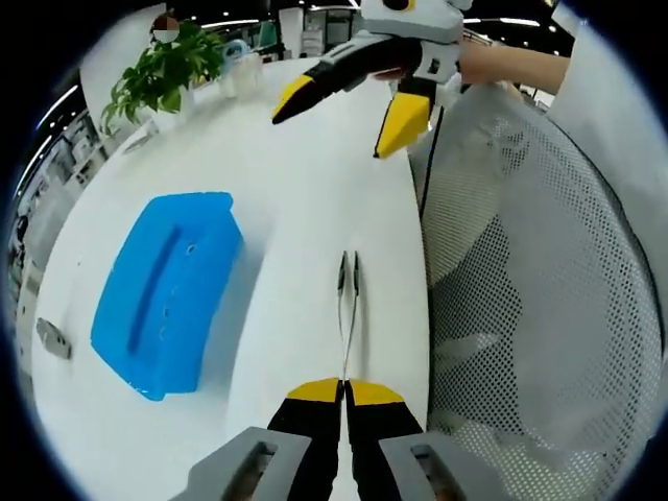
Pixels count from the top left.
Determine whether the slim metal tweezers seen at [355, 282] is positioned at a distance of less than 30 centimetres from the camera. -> Yes.
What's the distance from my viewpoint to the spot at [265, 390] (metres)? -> Around 0.136 metres.
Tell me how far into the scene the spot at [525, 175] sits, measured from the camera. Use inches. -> Around 5.7 inches.
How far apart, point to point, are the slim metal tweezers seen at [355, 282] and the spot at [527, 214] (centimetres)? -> Around 17.4 centimetres.
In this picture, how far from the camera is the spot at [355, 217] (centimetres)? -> Around 21.2 centimetres.
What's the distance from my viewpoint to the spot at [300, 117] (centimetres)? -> Around 33.3 centimetres.
